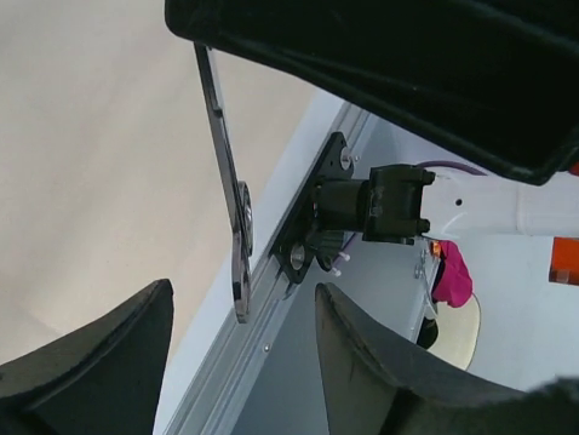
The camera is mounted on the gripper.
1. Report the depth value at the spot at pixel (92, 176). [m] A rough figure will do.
Depth: 0.31 m.
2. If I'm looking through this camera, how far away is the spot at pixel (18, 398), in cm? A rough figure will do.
About 6 cm.
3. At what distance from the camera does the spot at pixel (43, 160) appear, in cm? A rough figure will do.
27 cm from the camera.
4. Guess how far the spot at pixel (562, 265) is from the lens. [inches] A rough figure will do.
I'd estimate 100 in.
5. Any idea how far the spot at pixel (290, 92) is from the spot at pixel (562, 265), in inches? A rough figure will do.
Estimated: 99 in.
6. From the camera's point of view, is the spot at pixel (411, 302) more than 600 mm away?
yes
